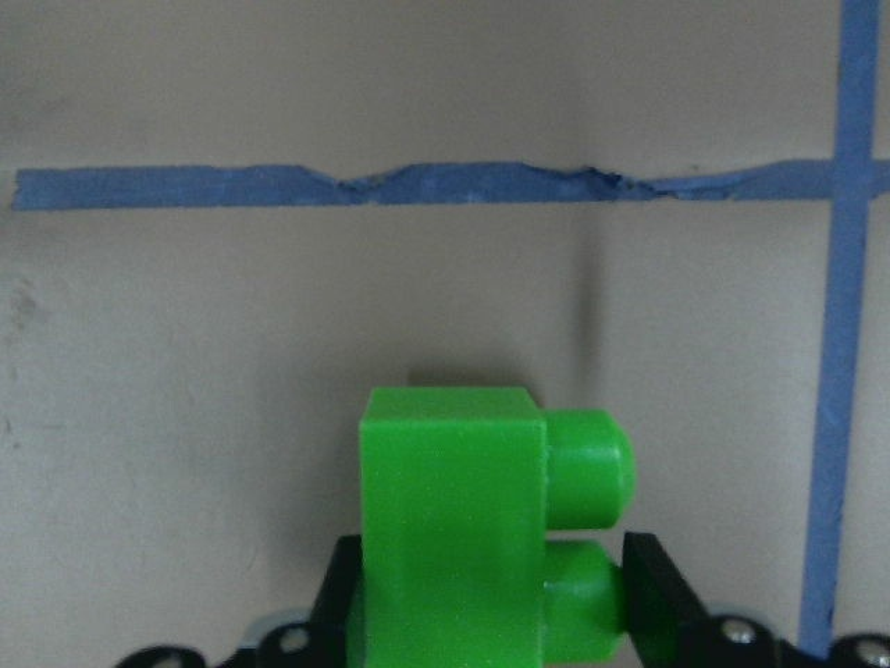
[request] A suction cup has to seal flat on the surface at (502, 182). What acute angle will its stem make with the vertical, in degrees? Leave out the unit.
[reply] 0
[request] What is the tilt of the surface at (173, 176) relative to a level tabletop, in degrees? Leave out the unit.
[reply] 0
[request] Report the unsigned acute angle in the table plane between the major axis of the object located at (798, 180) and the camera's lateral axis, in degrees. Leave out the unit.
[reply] 1
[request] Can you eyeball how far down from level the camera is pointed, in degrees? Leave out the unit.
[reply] 82
